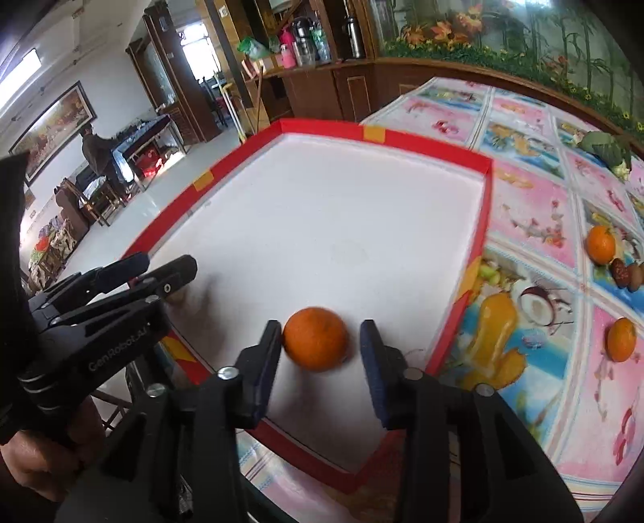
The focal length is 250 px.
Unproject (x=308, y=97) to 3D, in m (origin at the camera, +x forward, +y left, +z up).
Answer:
(1.310, 0.066, 1.068)

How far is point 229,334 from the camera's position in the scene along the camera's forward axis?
15.1 centimetres

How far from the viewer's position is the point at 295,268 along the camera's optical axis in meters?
0.170

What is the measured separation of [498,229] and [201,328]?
24.1 cm

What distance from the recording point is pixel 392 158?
230 mm

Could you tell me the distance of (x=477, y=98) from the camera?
34.3 cm

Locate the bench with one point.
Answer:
(531, 209)

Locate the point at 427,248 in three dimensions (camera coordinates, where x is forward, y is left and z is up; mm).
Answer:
(161, -75, 12)

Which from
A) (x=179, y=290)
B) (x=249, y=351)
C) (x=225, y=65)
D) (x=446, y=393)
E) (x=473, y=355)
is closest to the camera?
(x=446, y=393)

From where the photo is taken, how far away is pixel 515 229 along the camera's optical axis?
157 millimetres

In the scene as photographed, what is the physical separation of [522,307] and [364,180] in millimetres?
168

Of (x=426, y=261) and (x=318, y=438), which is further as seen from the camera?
(x=426, y=261)

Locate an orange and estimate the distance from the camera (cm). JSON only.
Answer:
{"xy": [315, 337], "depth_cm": 10.6}

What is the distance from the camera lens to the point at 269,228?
7.82 inches

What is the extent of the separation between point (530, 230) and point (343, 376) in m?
0.192

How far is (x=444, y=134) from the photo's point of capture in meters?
0.268

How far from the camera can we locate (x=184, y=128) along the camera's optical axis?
117.15 inches

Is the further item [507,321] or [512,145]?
[512,145]

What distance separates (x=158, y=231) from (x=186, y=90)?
11.968ft
